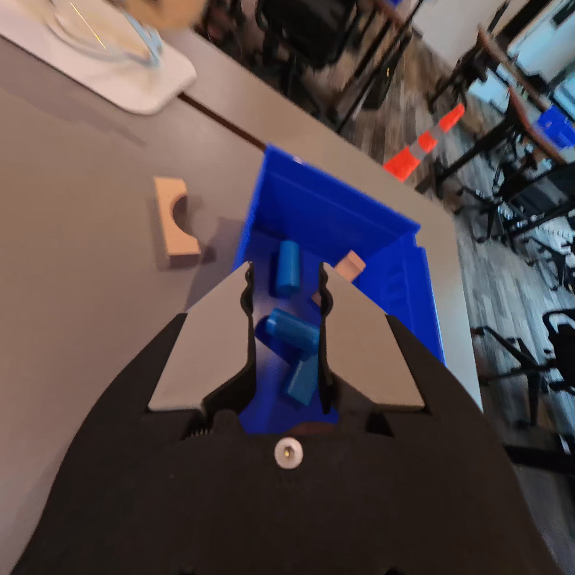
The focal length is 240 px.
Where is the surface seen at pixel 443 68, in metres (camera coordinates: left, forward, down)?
(-2.997, 4.629, -4.203)

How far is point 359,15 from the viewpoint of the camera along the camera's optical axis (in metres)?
1.34

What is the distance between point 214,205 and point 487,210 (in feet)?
10.28

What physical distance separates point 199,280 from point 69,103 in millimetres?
252

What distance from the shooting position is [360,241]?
336mm

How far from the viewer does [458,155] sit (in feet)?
10.34

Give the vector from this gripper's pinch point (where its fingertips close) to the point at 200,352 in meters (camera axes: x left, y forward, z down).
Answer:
(0.027, -0.076, 0.035)

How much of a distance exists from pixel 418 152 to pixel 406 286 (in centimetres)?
159.1

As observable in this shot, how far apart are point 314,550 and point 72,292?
0.854 ft

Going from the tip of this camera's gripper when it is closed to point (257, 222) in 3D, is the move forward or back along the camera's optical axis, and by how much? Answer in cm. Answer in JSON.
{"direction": "forward", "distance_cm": 16.9}

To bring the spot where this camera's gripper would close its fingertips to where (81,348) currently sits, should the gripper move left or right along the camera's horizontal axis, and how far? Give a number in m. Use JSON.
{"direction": "left", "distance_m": 0.169}

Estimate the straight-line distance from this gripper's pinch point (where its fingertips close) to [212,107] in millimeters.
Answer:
363

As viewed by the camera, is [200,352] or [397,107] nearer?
[200,352]

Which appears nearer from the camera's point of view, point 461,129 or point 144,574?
point 144,574

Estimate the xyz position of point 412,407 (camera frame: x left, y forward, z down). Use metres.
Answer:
(-0.033, 0.063, 0.031)

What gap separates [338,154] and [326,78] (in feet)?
8.35

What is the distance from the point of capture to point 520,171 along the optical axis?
2037 millimetres

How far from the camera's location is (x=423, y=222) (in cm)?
52.7

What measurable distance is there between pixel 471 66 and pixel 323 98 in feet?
9.82

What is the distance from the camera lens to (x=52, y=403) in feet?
0.59

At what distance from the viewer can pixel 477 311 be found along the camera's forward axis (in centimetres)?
194.0

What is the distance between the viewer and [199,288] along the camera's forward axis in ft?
0.85

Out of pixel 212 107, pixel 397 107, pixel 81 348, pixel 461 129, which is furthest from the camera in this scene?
pixel 461 129

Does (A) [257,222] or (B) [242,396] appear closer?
(B) [242,396]

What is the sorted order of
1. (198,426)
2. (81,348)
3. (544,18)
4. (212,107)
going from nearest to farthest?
(198,426) < (81,348) < (212,107) < (544,18)

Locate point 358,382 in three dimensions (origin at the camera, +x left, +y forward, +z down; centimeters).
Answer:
(-2.0, 6.8, 2.7)

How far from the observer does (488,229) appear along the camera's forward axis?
2.44m
